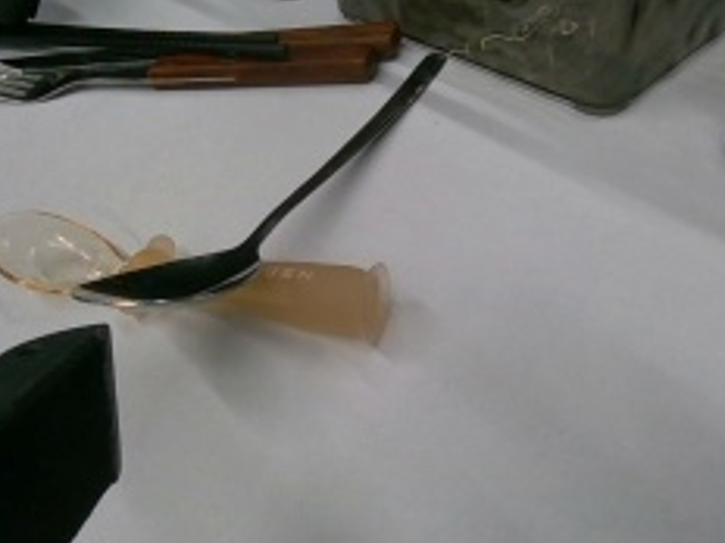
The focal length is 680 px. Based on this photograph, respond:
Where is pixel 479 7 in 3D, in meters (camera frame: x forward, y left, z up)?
(0.243, -0.042, 0.093)

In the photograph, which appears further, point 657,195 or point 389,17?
point 389,17

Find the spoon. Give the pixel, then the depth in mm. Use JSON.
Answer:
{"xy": [257, 241], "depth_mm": 194}

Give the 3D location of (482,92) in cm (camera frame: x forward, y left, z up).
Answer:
(25.2, -4.4, 6.6)

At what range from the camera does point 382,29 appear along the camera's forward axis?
0.274 meters

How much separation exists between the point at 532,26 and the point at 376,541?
17.3 centimetres

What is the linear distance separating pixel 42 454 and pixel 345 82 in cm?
22.2

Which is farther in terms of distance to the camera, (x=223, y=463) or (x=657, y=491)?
(x=223, y=463)

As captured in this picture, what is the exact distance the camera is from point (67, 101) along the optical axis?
30.4cm

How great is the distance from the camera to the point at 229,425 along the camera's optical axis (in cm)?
16.7

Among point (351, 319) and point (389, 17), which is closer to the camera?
point (351, 319)

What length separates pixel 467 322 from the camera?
0.178 meters

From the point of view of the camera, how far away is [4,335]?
8.04 inches

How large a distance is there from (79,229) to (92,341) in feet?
0.536

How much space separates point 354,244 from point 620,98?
0.338ft

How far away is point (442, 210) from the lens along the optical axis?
21.1 centimetres

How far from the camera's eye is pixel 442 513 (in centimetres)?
14.3

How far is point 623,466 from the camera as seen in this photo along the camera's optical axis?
0.470ft
